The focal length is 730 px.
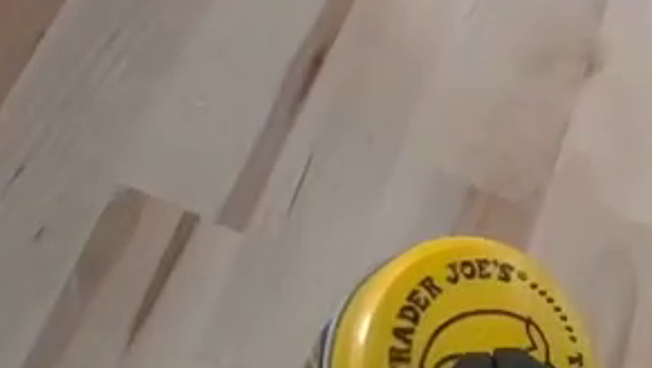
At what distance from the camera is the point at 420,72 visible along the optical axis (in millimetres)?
264

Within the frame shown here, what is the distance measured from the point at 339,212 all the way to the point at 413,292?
12.6cm

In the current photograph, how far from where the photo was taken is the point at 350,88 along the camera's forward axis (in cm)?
26.0

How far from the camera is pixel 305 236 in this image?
0.240 m

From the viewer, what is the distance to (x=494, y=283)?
121 millimetres

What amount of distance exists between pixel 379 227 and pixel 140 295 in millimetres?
79

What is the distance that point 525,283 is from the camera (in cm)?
12.3

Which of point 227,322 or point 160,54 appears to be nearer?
point 227,322

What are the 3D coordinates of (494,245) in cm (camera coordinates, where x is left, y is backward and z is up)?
(-3.0, -12.5, -1.1)

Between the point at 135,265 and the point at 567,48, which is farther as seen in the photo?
the point at 567,48

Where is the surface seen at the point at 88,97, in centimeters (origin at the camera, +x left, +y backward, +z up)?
(7.6, -25.1, 2.7)

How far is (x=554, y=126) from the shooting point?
261 millimetres

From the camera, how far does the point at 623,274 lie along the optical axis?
0.799ft

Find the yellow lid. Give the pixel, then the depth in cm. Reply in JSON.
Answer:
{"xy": [446, 330], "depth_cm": 11.6}

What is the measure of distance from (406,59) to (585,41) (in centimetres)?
7.2

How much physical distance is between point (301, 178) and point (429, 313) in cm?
13.4

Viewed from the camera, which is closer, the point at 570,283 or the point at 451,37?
the point at 570,283

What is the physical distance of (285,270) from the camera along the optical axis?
235 millimetres
